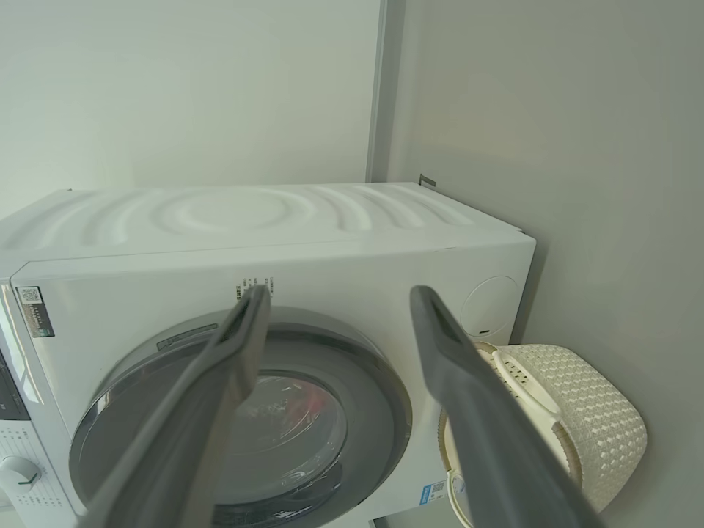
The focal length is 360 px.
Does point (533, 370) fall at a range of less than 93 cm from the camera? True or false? true
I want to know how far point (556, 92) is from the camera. approx. 57.4 cm
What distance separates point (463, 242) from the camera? approx. 53.3 cm
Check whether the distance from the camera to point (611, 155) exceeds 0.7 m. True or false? false
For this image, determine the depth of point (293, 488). approx. 61.5 cm
